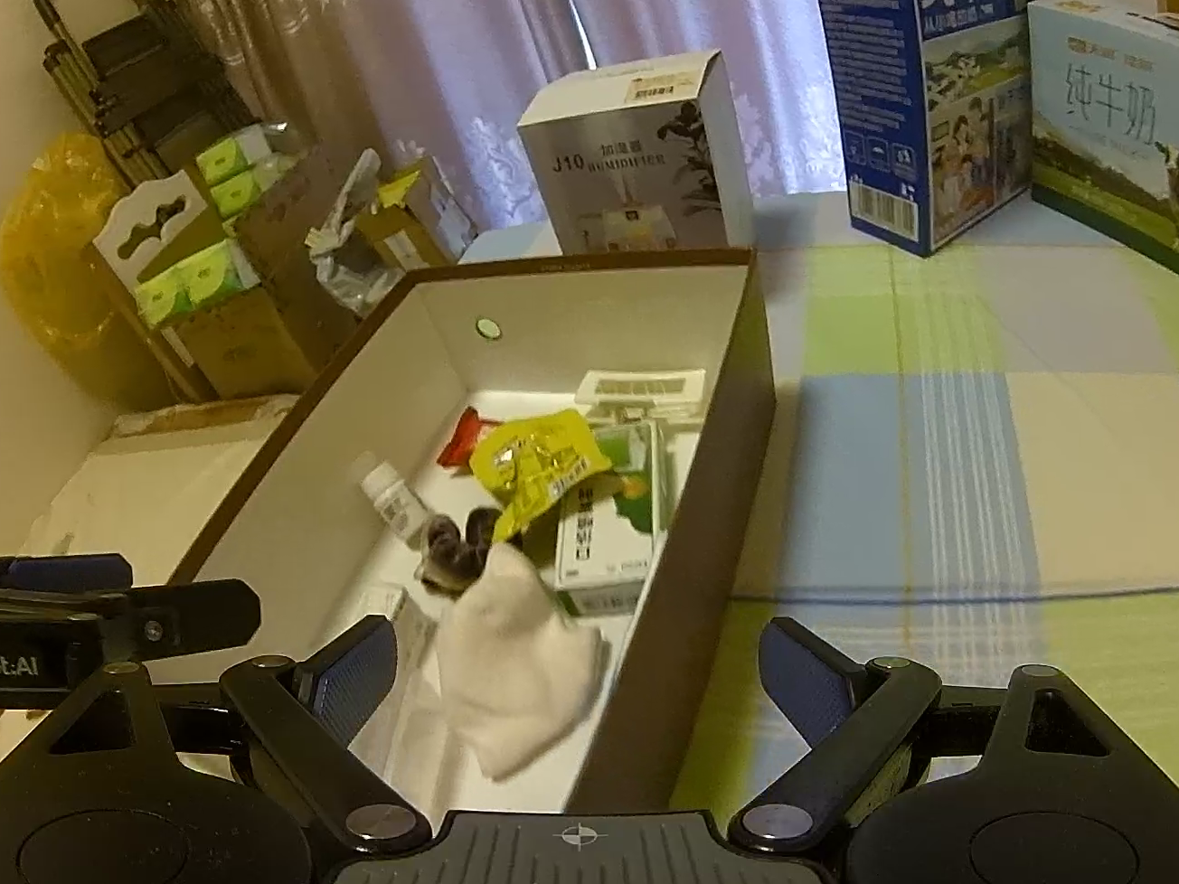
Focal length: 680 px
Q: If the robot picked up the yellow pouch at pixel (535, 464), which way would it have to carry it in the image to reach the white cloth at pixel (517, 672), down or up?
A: down
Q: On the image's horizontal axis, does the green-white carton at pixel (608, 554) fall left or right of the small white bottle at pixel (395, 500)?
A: right
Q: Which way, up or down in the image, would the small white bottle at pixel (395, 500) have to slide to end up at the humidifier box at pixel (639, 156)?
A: up
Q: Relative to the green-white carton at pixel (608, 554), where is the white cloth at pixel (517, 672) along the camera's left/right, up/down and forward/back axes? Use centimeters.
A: left 4.4, down 5.2 and back 3.4
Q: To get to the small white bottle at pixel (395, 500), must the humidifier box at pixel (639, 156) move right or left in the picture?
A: left
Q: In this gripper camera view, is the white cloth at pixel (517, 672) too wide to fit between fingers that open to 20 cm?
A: No.
